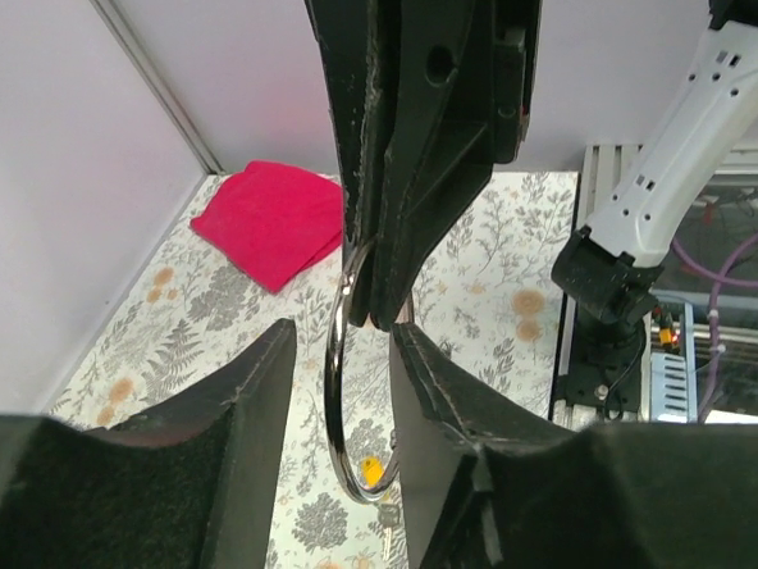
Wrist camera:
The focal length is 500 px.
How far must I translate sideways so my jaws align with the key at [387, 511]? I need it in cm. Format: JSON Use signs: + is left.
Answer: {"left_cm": -4.1}
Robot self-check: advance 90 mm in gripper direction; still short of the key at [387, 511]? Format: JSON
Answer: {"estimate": false}
